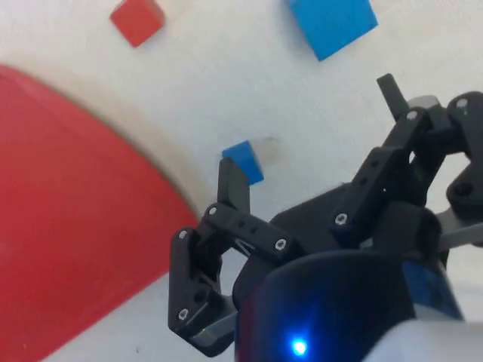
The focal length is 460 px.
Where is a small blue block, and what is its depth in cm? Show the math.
Pixel: (242, 154)
Edge pixels: (234, 146), (252, 184)
Span in pixels = √((252 - 234)² + (184 - 146)²) = 42 px
Real span ≈ 4.0 cm
Depth = focal length · real span / span in pixels = 460 · 4.0 / 42 = 43.8 cm
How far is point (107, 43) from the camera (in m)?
0.373
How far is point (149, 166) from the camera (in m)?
0.408
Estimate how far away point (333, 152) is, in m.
0.450
